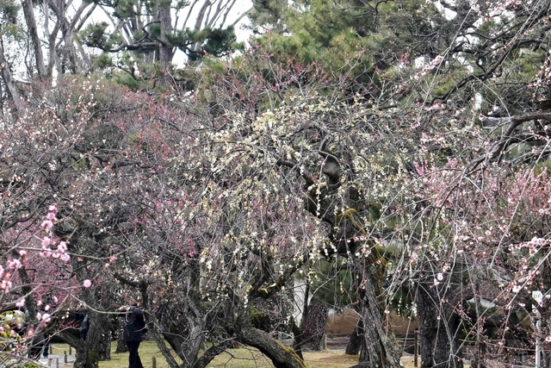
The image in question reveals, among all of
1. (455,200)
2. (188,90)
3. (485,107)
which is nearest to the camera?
(455,200)

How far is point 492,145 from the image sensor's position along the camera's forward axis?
6.61m

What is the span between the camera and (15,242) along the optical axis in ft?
60.4

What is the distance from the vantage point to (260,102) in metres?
22.7

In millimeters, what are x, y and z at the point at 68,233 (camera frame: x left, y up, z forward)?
(4231, -1019, 23142)

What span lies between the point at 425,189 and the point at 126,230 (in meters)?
12.7

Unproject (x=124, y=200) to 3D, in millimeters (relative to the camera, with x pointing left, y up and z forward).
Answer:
(3187, -357, 23830)

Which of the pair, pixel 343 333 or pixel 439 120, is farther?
pixel 343 333

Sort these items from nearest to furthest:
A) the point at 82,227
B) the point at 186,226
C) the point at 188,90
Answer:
1. the point at 186,226
2. the point at 82,227
3. the point at 188,90

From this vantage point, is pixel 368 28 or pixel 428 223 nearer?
pixel 428 223

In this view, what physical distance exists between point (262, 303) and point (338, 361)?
984cm

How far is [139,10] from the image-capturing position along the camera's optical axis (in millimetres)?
34112

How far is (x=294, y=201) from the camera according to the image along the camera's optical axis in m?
13.3

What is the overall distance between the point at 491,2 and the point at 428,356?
2239 centimetres

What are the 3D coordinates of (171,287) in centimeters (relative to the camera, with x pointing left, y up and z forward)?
(204, -204, 2200)

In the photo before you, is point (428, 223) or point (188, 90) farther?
point (188, 90)

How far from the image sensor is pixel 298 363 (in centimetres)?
1563

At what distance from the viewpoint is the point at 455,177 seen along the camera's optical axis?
5.90m

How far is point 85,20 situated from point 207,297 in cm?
1611

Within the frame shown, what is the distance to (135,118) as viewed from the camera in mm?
27388

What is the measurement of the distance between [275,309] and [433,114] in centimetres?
1437

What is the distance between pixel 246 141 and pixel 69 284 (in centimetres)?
1018

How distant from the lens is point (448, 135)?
36.4ft
